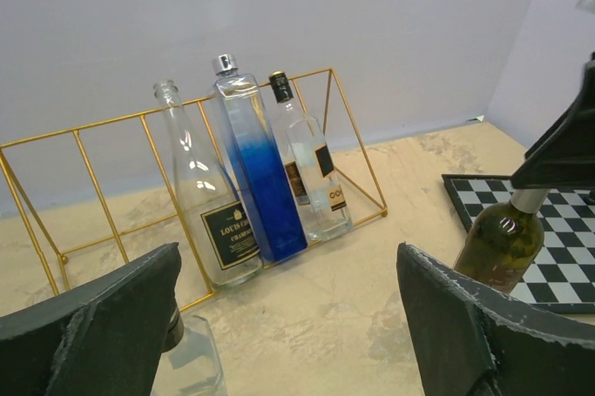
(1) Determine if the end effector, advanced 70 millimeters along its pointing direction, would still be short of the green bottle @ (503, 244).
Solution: yes
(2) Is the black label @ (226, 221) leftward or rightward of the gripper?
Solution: left
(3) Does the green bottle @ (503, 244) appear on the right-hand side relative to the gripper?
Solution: yes
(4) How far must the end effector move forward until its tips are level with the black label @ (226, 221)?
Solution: 223 millimeters
